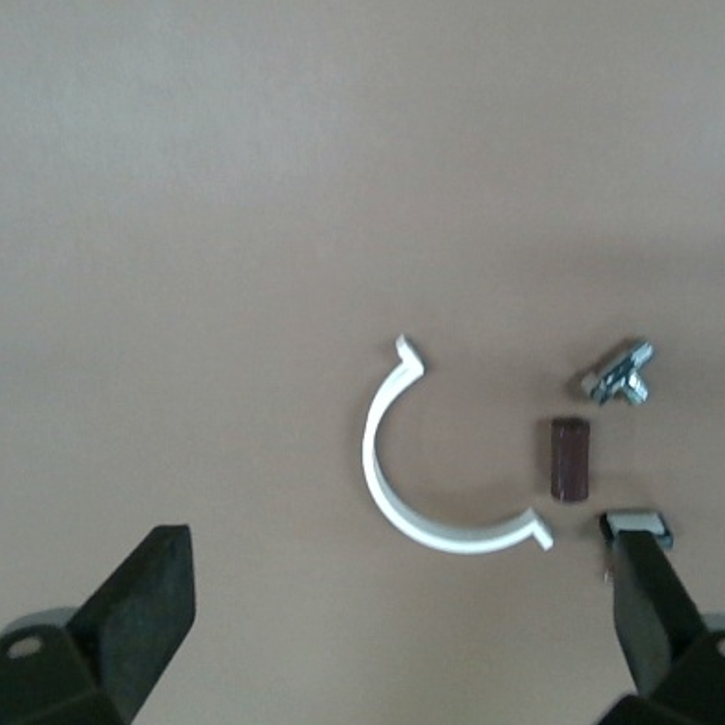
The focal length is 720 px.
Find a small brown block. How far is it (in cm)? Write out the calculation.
Pixel: (570, 461)
Edge pixels: (569, 417), (569, 503)
Size in the image = 503 - 417 = 86 px
Actual size ≈ 6.8 cm
Depth = focal length × actual size / size in the image = 720 × 6.8 / 86 = 56.9 cm
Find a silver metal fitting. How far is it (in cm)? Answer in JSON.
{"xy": [622, 372], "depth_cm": 54.5}
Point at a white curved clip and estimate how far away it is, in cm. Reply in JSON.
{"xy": [378, 459], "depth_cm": 56.6}
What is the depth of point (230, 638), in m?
0.588
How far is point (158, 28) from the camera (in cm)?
50.6
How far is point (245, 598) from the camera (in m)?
0.582
